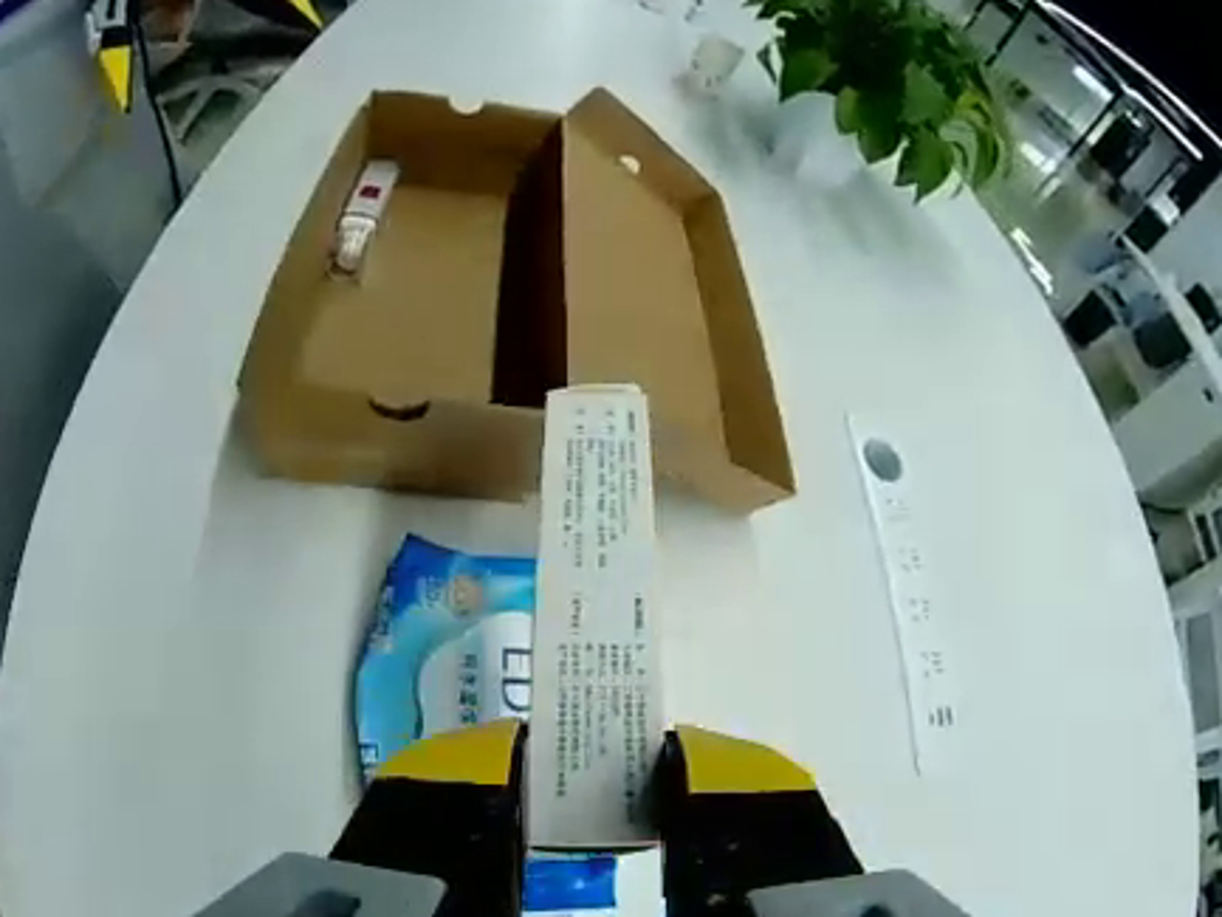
- Tell me the distance between the long white carton at [591, 613] and the white strip at [907, 627]. (Unit: inches)
- 14 inches
- Could you estimate how far the long white carton is from the camera? (Unit: inches)
- 5 inches
- The long white carton width? (Unit: inches)
- 1 inch
- What's the camera depth reading for the white strip? (Unit: inches)
- 15 inches
